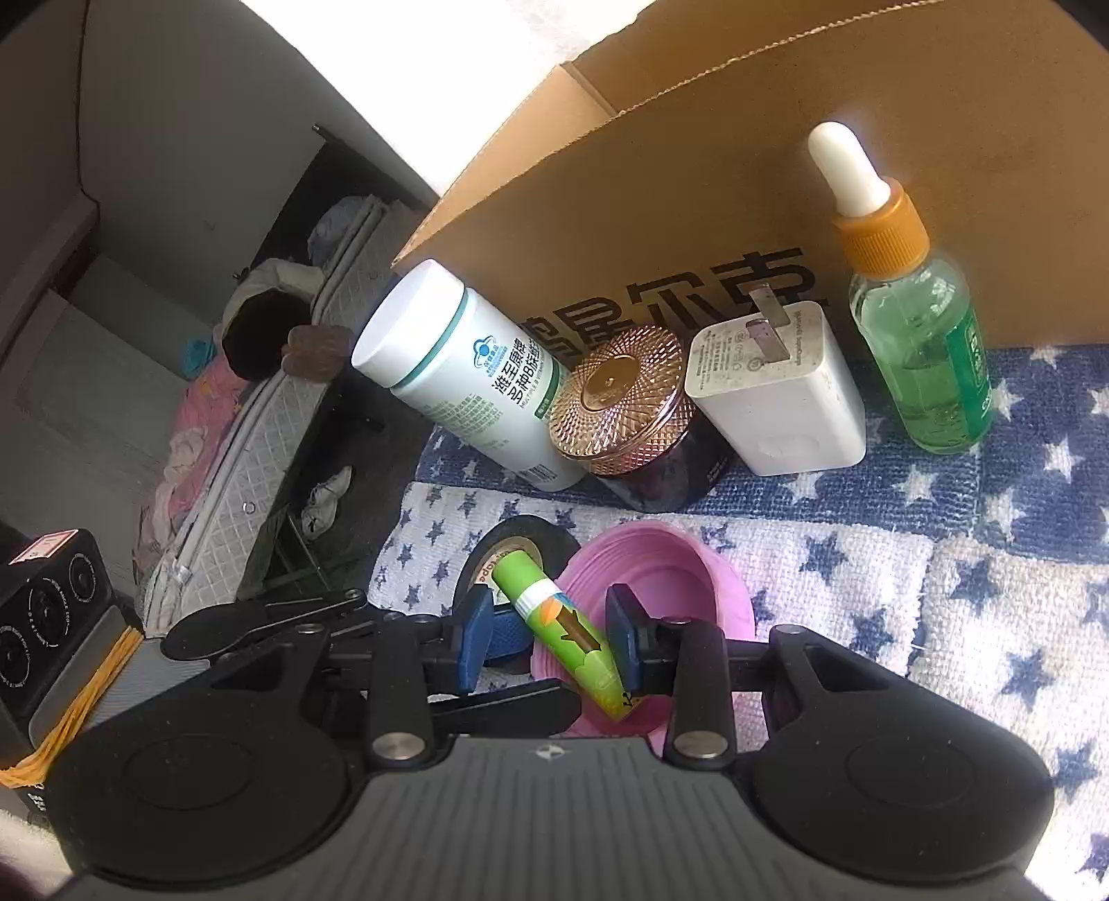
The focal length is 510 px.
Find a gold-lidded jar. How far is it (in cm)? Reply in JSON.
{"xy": [622, 414], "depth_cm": 17.1}
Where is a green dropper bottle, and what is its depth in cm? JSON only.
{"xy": [910, 299], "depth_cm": 9.4}
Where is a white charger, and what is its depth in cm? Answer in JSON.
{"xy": [787, 408], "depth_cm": 13.7}
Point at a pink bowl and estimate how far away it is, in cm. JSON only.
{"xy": [676, 576], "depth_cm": 17.1}
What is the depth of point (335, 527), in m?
1.905
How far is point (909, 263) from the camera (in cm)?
8.8
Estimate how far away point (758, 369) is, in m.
0.134
